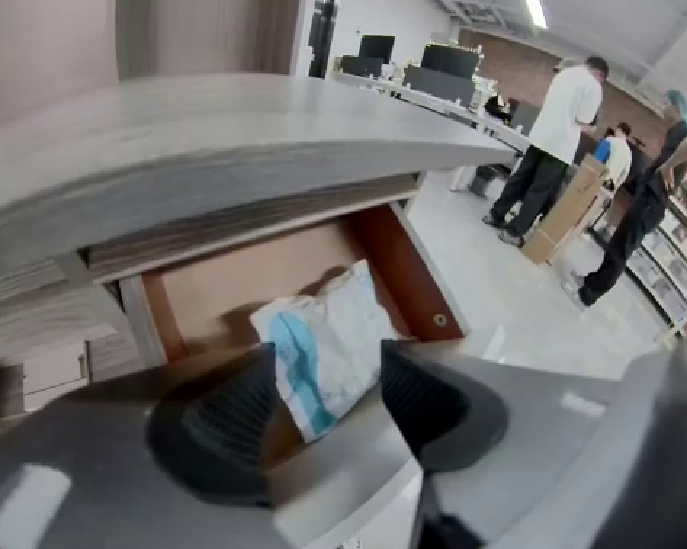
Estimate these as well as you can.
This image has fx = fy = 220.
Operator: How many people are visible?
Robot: Three people.
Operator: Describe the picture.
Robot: A gripper with dark fingertips is at an open drawer holding a crumpled white and blue packet, with people and desks with monitors in a bright office behind.
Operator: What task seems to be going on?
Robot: The gripper seems to be picking up a white and blue packet from a drawer or putting it in.
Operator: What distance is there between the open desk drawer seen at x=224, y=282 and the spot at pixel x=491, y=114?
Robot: About 2340 millimeters.
